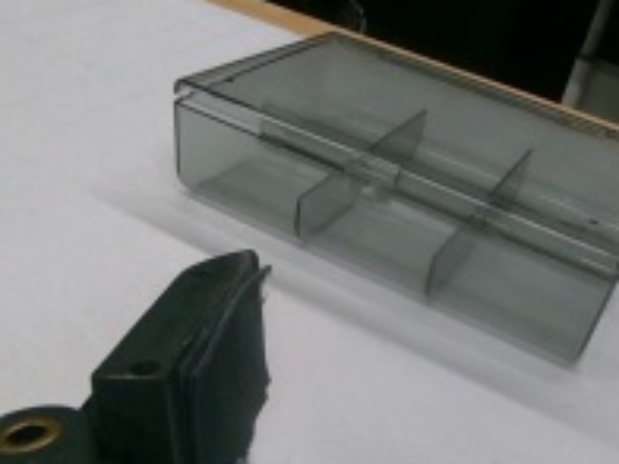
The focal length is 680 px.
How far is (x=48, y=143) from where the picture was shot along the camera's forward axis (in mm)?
332

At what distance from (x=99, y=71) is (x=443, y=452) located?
30.3 cm

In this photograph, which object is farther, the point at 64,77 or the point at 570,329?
the point at 64,77

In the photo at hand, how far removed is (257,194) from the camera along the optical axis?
291 mm

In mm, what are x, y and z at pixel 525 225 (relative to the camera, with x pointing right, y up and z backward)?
(77, 2, -235)

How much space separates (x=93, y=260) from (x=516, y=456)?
0.17 metres

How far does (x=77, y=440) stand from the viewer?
6.5 cm

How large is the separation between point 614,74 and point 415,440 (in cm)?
160.3

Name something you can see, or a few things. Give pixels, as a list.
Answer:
- clear grey compartment box (415,187)

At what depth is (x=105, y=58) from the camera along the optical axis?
426 millimetres

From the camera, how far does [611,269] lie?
8.82 inches

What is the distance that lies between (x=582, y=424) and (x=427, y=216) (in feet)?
0.31

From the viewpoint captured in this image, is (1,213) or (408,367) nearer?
(408,367)

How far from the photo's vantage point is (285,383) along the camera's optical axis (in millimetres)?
223

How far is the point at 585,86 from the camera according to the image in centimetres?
162.6

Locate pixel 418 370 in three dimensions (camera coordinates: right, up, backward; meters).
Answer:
(0.039, -0.049, -0.234)

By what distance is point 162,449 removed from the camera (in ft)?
0.23

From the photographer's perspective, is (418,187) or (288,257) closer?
(418,187)
